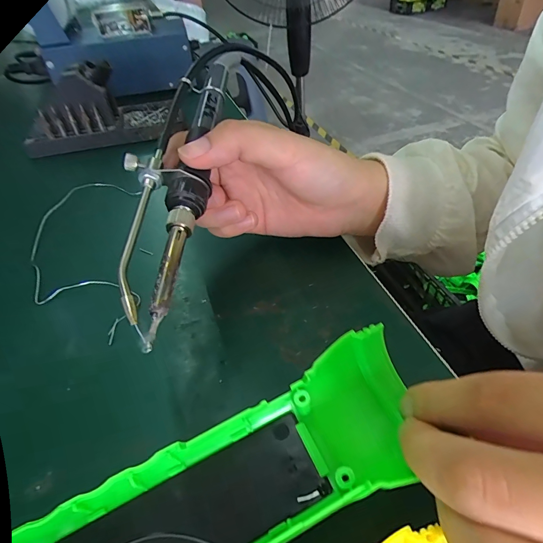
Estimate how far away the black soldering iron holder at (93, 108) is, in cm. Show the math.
Edges: (34, 118), (173, 96)
Physical span ≈ 14.8 cm
Span in the image = √((173 - 34)² + (118 - 96)²) = 141 px
Focal length ≈ 360 px
Distance from the camera = focal length × physical span / span in the image = 360 × 14.8 / 141 = 37.8 cm
